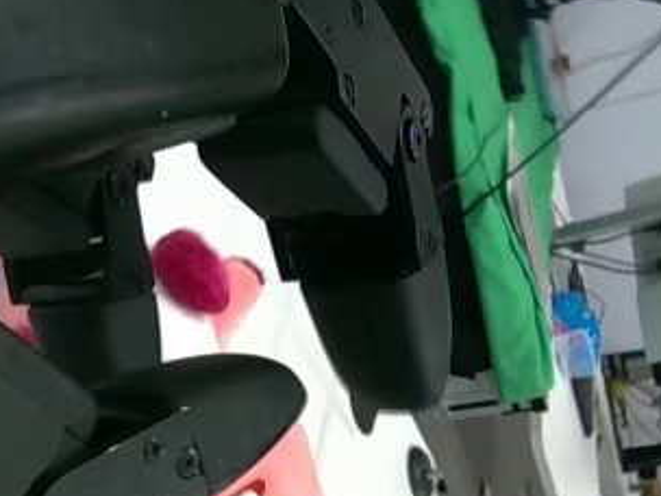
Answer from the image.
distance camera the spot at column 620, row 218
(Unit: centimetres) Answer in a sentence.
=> The distance from the camera to the spot at column 620, row 218 is 164.7 centimetres.
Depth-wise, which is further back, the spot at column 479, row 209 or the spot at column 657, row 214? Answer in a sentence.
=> Comparing the spot at column 657, row 214 and the spot at column 479, row 209, the more distant object is the spot at column 657, row 214.
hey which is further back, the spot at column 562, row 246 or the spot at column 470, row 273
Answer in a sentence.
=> Given the spot at column 562, row 246 and the spot at column 470, row 273, the farther one from the lens is the spot at column 562, row 246.
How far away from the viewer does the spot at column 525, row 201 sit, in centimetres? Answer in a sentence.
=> The estimated depth of the spot at column 525, row 201 from the camera is 119.2 centimetres.
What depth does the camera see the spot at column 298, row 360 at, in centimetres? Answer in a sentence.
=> The spot at column 298, row 360 appears at a camera distance of 63.8 centimetres.
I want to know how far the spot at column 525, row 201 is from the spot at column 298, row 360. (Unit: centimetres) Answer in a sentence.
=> Measured in 3D, the distance from the spot at column 525, row 201 to the spot at column 298, row 360 is 64.1 centimetres.
